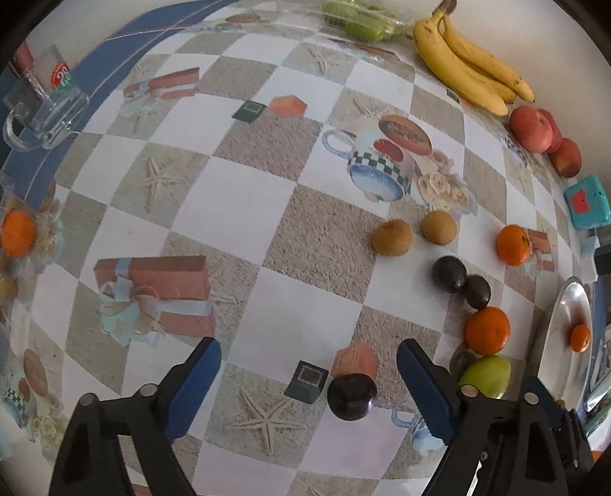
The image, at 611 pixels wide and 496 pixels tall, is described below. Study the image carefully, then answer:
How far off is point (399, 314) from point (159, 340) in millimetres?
156

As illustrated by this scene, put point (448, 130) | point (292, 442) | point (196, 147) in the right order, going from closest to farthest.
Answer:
1. point (292, 442)
2. point (196, 147)
3. point (448, 130)

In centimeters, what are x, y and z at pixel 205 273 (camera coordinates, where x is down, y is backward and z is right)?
(1.4, -13.9, -6.1)

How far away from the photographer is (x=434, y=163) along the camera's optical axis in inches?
7.27

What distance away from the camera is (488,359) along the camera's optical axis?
0.125m

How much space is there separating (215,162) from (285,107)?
75mm

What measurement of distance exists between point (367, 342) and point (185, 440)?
0.140 meters

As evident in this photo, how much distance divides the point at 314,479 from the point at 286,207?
0.189 metres

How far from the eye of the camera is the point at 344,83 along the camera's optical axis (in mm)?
195

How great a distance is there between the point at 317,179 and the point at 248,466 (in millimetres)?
202

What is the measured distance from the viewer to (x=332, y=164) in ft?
0.555

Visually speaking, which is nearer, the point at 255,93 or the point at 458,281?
the point at 458,281

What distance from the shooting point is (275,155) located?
16.6cm

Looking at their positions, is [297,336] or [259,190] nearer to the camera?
[297,336]

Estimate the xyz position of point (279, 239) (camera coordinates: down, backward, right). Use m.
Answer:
(-0.005, -0.150, -0.016)

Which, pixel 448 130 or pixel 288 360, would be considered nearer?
pixel 288 360

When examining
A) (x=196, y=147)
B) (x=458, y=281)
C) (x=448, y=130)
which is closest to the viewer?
(x=458, y=281)

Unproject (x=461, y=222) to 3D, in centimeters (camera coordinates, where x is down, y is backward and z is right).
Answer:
(-2.5, -17.4, 13.0)

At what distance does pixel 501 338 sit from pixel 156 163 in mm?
284

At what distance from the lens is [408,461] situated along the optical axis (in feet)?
0.390

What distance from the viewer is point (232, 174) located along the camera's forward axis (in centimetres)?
15.8

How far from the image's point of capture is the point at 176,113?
0.549 ft

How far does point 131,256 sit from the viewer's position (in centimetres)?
13.5
